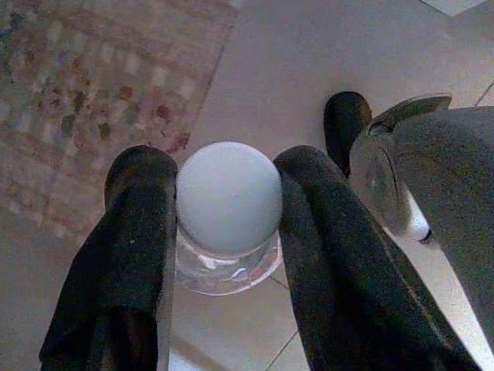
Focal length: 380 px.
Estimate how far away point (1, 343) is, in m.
0.810
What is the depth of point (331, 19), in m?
0.595
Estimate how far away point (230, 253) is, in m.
0.085
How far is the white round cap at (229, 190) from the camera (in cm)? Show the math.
True size ≈ 2.6 cm
Edge pixels: (229, 142), (229, 254)
Size in pixels = 254 − 142 = 112 px
Distance from the camera = focal length × true size / size in pixels = 380 × 2.6 / 112 = 8.8 cm
